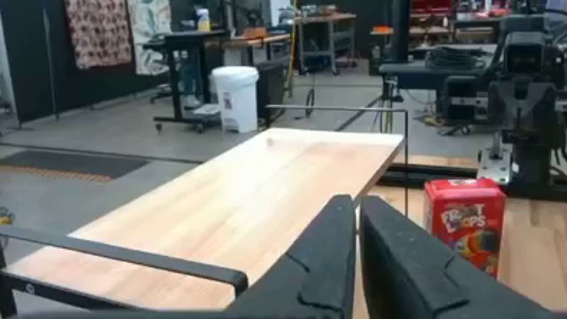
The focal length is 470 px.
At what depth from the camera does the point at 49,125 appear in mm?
5178

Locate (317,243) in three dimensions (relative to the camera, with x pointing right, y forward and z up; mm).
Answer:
(6, 80, -14)

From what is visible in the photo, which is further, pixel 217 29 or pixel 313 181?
pixel 217 29

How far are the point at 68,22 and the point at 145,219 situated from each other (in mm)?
5762

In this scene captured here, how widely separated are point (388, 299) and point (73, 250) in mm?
310

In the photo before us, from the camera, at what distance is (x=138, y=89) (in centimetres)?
636.0

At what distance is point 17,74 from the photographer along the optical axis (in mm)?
5002

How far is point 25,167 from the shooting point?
3.885m

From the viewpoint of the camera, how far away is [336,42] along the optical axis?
5.854 m

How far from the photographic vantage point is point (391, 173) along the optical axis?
821 mm

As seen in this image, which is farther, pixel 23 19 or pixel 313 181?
pixel 23 19

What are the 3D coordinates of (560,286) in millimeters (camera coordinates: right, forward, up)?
(303, 493, -139)

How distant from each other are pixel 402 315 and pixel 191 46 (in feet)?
15.338

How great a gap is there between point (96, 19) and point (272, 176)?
19.539 feet

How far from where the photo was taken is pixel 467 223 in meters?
0.460

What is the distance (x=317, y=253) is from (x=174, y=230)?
0.317 m

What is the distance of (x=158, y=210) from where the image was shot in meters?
0.416

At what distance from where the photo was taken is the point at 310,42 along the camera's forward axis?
18.975 ft

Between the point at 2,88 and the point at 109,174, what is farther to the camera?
the point at 2,88

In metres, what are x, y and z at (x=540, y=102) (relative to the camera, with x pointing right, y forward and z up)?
(0.324, 0.561, 0.071)

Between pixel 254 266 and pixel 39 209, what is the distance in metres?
3.160

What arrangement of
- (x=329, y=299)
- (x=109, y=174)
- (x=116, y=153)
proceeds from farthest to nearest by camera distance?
(x=116, y=153) > (x=109, y=174) > (x=329, y=299)

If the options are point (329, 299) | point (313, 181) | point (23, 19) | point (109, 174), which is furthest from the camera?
point (23, 19)
